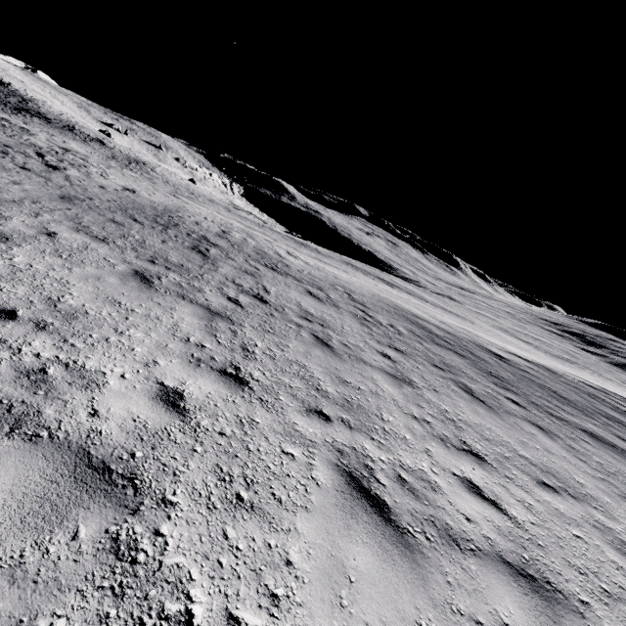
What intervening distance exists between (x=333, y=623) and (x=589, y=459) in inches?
316

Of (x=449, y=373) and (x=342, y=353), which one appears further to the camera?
(x=449, y=373)

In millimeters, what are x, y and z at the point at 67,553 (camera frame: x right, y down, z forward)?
(-1448, 1414, 1843)

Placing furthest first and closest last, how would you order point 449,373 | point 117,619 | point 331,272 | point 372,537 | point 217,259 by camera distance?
point 331,272
point 217,259
point 449,373
point 372,537
point 117,619

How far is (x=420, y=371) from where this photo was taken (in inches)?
320

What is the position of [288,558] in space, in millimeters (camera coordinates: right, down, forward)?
(-186, 1839, 2340)

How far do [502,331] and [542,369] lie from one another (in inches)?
1865

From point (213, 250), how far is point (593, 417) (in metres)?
14.3

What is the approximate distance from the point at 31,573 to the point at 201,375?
2.56 m

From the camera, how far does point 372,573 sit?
98.5 inches

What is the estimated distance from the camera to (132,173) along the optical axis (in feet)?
160

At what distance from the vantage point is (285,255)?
671 inches

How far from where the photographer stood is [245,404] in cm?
397

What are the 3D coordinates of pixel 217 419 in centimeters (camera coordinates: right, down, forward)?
(-107, 119, 350)

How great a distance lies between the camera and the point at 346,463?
12.1 feet

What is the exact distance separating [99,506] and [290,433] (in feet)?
6.63

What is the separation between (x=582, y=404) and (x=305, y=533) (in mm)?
13947

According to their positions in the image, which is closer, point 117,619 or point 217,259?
point 117,619

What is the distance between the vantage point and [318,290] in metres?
12.1

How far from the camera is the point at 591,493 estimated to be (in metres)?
5.60

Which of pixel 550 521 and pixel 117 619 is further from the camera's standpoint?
pixel 550 521

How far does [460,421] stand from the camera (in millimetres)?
6238

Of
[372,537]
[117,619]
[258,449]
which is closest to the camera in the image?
[117,619]
